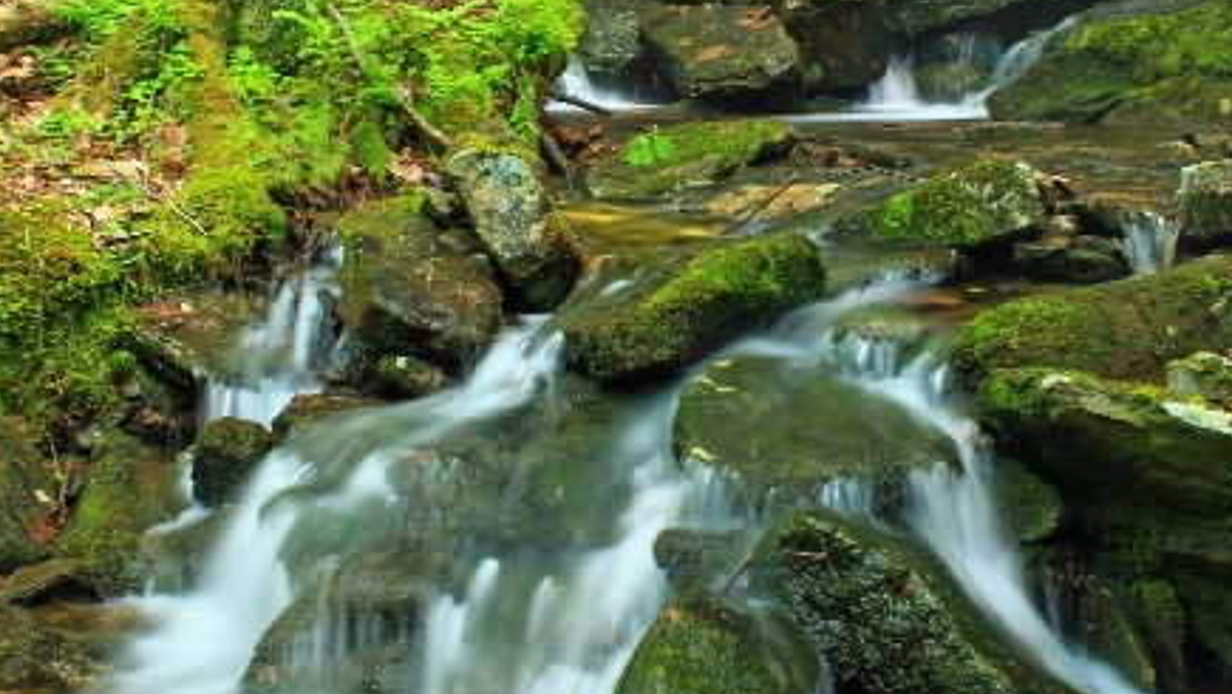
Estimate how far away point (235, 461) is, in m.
4.883
